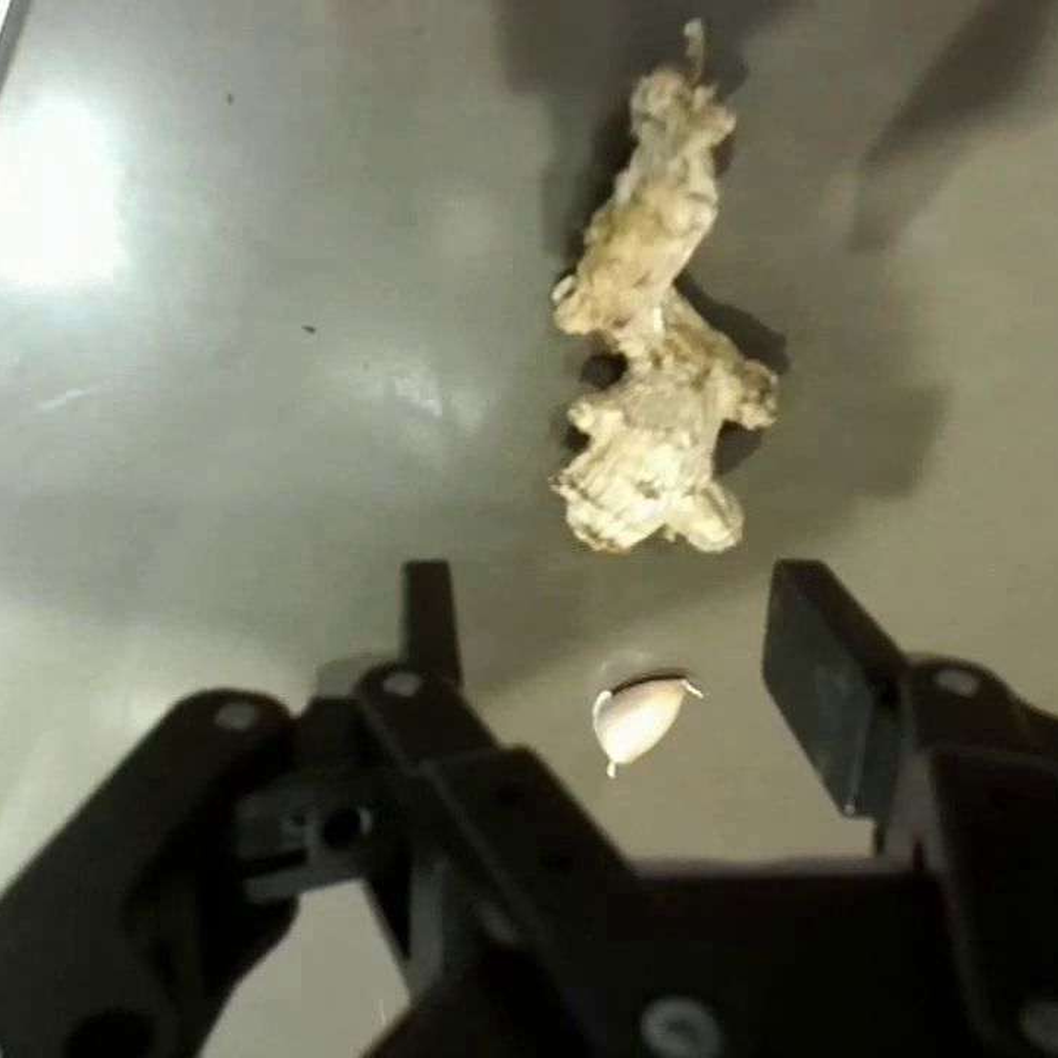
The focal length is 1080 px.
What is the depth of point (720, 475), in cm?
25.0
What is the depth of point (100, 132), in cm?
19.3
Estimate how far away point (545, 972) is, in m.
0.076
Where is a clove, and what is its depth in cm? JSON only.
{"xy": [637, 719], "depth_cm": 29.4}
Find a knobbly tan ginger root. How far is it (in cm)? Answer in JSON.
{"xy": [654, 338], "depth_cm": 20.8}
